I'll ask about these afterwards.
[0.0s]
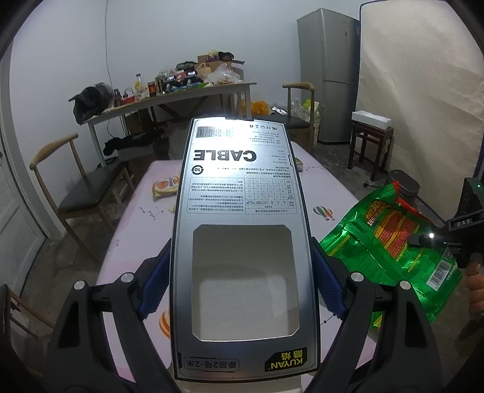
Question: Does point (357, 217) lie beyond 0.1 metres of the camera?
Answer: Yep.

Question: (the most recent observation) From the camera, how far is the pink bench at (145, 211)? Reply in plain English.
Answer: Looks like 0.414 metres.

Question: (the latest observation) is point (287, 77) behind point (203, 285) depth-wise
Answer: Yep.

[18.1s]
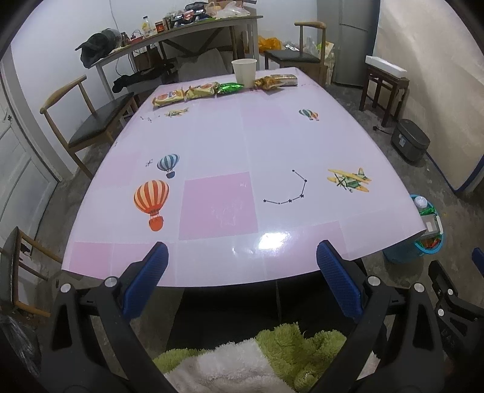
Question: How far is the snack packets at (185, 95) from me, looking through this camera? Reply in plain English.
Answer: Looks like 0.454 metres.

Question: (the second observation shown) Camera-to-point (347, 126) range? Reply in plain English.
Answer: It's 0.325 metres away.

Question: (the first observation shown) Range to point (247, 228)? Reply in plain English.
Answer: 0.096 metres, roughly.

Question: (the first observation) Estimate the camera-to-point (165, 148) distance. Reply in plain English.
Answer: I'd estimate 1.381 metres.

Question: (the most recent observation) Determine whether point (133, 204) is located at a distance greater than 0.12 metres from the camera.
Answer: Yep.

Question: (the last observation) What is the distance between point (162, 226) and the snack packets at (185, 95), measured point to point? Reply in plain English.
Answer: approx 0.398 metres

